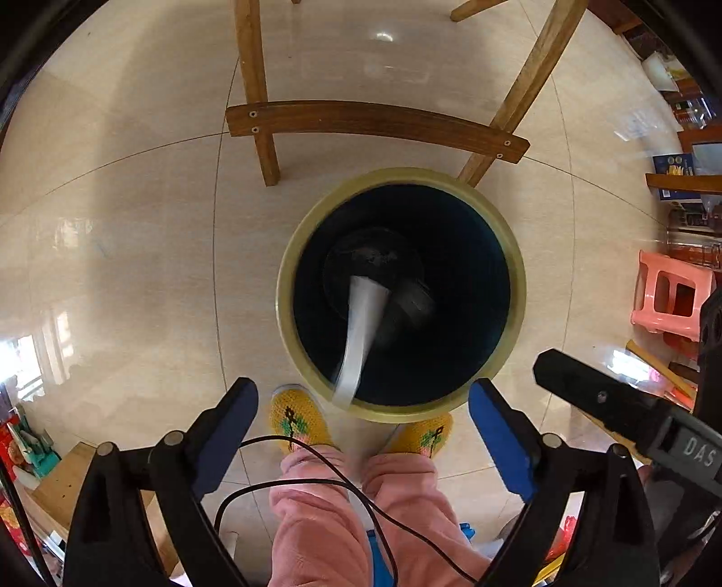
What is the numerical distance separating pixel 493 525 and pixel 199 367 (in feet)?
3.370

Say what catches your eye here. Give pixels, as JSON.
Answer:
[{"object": "thin black cable", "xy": [316, 481]}, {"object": "little pink plastic stool", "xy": [673, 298]}]

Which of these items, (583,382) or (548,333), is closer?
(583,382)

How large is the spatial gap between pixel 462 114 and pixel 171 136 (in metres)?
0.579

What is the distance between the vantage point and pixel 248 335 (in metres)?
0.471

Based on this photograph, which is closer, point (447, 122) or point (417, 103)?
point (447, 122)

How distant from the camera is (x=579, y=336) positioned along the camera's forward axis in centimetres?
54.4

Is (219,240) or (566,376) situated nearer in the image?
(566,376)

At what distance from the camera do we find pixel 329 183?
43.3 cm

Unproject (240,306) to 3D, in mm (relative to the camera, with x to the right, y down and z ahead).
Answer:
(-210, 0, 460)

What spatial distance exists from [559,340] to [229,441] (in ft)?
2.270

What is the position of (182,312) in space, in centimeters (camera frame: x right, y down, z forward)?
(-33.6, 1.1, 45.1)

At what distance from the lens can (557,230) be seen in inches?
19.09

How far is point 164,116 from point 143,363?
530 millimetres

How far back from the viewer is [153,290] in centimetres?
43.7

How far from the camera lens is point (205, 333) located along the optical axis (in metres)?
0.463

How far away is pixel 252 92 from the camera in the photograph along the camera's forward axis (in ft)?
0.770

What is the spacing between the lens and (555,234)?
19.13 inches
